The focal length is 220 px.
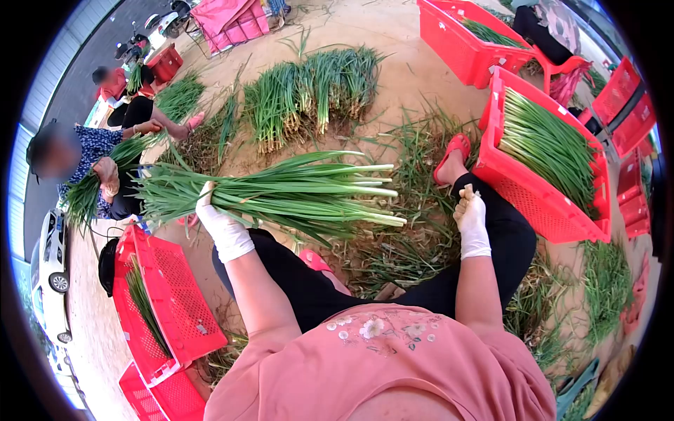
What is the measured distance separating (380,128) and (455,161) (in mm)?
332

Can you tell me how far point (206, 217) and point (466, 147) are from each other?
0.843 metres

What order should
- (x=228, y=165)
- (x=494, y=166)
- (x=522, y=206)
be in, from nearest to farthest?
1. (x=494, y=166)
2. (x=522, y=206)
3. (x=228, y=165)

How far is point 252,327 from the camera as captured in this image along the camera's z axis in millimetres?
312

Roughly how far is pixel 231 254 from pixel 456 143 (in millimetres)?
772

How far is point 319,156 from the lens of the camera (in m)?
0.400

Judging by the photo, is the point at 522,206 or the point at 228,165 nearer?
the point at 522,206

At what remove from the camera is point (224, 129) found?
940 millimetres

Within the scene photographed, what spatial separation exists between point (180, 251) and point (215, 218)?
0.738m

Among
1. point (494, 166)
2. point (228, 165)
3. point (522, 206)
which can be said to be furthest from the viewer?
point (228, 165)

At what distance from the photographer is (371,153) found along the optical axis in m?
0.793

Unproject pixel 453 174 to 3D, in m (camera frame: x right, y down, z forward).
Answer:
(0.373, -0.111, 0.617)

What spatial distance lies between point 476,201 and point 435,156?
0.395 metres

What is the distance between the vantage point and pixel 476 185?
57.5 cm

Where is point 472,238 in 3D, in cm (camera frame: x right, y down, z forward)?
(26.9, 5.8, 36.7)

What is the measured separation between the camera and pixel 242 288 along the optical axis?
0.314m

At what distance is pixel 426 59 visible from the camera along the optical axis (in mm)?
898

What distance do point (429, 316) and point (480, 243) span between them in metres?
0.195

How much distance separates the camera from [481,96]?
816 mm

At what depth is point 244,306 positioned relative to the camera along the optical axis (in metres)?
0.314

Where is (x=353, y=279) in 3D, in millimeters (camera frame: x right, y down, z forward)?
(51, 233, 684)
